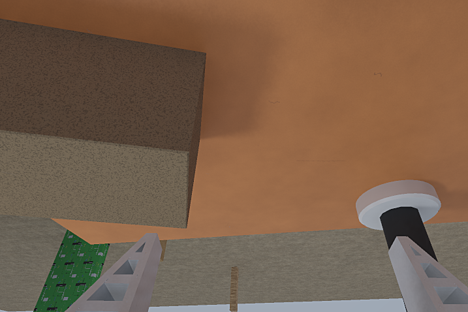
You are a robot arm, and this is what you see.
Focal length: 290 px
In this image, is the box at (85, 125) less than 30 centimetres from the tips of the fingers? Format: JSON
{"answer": true}
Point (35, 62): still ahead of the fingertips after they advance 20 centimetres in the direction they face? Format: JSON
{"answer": false}
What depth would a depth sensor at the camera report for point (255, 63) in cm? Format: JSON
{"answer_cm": 20.5}
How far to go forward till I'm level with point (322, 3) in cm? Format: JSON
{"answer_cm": 12.1}
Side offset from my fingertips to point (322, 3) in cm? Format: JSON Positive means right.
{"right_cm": 3.1}
